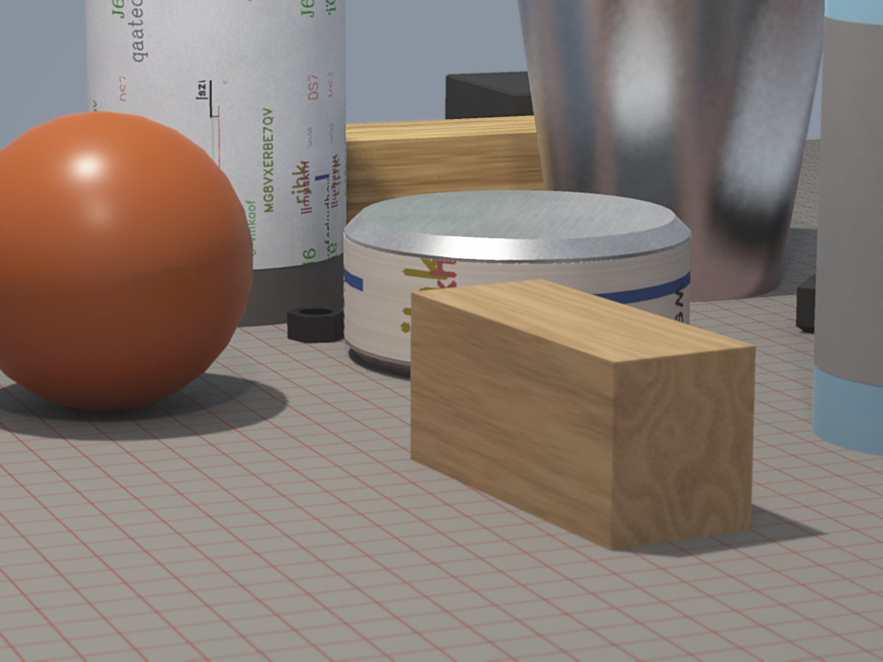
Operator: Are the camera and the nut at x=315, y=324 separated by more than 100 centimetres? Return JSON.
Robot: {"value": false}
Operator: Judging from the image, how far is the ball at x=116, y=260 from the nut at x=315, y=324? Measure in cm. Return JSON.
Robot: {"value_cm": 11.5}
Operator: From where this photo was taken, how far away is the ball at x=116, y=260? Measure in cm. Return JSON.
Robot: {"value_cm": 58.4}
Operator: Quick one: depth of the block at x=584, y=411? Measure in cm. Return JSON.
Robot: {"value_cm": 51.3}
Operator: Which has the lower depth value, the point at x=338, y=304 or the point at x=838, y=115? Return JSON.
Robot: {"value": "point at x=838, y=115"}
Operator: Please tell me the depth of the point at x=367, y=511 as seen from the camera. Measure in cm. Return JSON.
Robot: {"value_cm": 53.6}
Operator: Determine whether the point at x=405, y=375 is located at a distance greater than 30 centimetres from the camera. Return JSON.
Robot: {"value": true}
